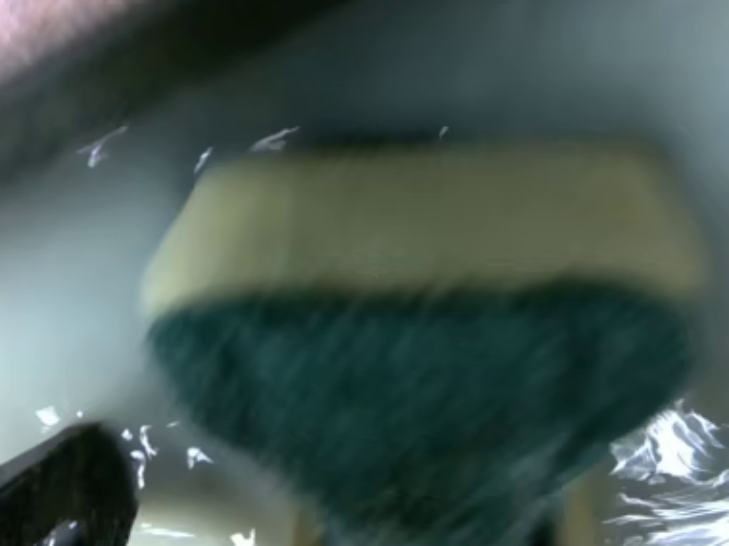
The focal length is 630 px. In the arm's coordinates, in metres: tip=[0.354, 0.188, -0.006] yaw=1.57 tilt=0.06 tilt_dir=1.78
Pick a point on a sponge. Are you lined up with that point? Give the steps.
Sponge: at (415, 301)
Where the gripper would land: (433, 435)
Offset right in the image ≈ -0.003 m
Offset up in the image ≈ 0.038 m
Image right, in the arm's axes = (cos(yaw), sin(yaw)) = (cos(1.57), sin(1.57)) = (0.001, 1.000)
Image up, in the arm's axes = (-sin(yaw), cos(yaw)) = (-1.000, 0.001)
Move = offset right · image right + offset up · image up = -0.003 · (0.001, 1.000) + 0.038 · (-1.000, 0.001) = (-0.038, -0.003) m
Goal = tip + move = (0.354, 0.188) + (-0.038, -0.003) = (0.316, 0.185) m
Length of the move = √((-0.038)² + (-0.003)²) = 0.038 m
Lined up (within 0.02 m)? 0.038 ≥ 0.02, so no
